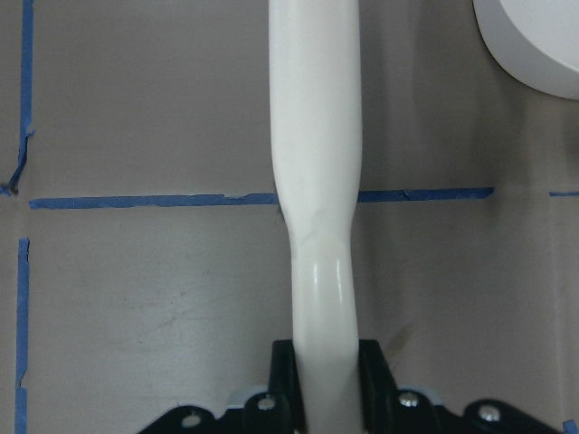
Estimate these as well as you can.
- distance pixel (445,337) and pixel (515,267)
[A] 55 millimetres [B] 92 millimetres
- B
- I want to know how far pixel (111,146) is from the camera.
[A] 212 millimetres [B] 381 millimetres
- B
- what depth is pixel (156,53) at
[A] 388 millimetres [B] 1757 millimetres [C] 826 millimetres
- A
- Please tell me the depth of pixel (445,337) as seen from the camera.
[A] 960 millimetres [B] 378 millimetres [C] 602 millimetres
- B
